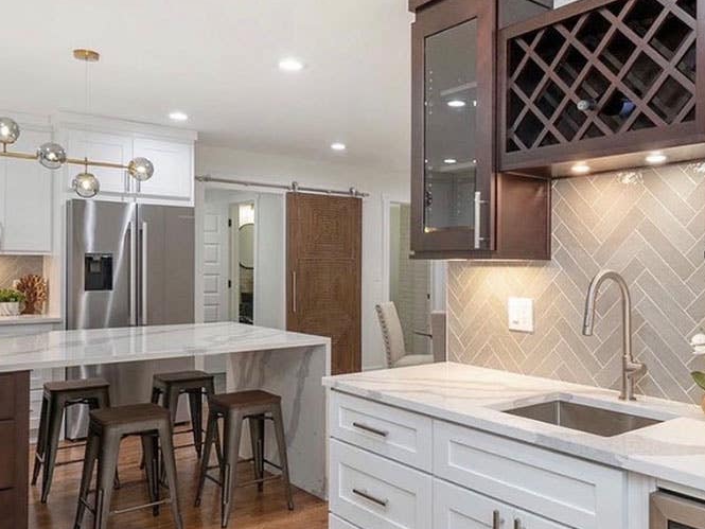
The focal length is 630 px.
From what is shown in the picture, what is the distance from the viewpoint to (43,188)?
491cm

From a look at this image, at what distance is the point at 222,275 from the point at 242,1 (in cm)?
438

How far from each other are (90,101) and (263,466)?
2780 mm

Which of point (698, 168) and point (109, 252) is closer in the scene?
point (698, 168)

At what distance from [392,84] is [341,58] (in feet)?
1.98

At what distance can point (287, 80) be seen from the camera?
12.9 feet

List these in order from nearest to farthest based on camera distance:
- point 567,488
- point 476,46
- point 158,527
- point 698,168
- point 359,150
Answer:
point 567,488, point 698,168, point 476,46, point 158,527, point 359,150

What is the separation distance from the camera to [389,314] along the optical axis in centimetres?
544

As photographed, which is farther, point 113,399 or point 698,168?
point 113,399

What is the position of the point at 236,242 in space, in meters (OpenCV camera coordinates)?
(-1.31, -0.25, 7.24)

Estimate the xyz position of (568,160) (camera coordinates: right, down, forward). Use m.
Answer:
(0.68, -0.33, 1.99)

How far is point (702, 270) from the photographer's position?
192cm

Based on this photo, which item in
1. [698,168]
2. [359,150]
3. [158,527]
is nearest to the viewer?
[698,168]

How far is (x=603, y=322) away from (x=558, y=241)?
1.16 feet

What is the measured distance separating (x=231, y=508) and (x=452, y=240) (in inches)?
72.9

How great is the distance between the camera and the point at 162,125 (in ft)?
17.1

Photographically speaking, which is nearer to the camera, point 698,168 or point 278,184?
point 698,168

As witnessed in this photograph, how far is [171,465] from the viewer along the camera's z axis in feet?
9.66

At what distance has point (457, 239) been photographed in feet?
7.61

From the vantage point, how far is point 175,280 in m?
5.22

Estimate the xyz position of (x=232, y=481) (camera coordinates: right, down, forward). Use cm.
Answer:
(-59, 107, 313)

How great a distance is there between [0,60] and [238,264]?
380cm

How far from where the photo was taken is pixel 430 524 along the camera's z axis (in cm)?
193
